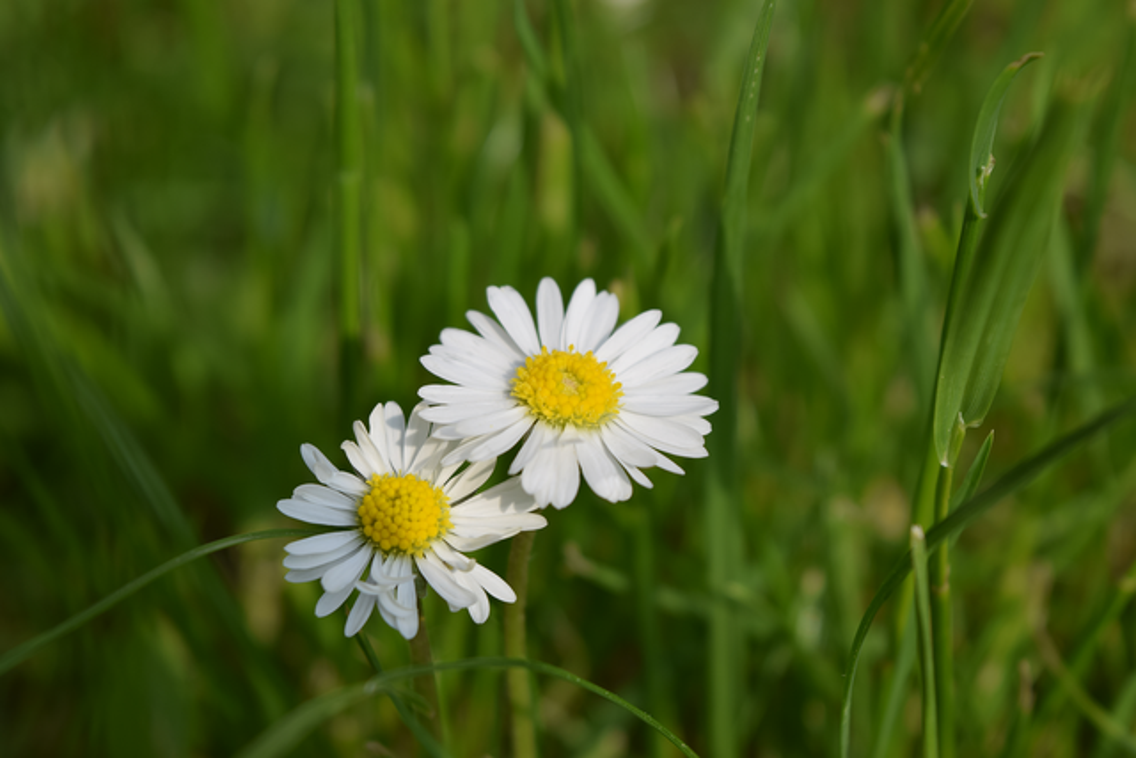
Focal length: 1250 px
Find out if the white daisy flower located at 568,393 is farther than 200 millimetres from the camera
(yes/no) no
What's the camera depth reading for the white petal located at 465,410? roughly 93 millimetres
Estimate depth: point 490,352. roughly 101 millimetres
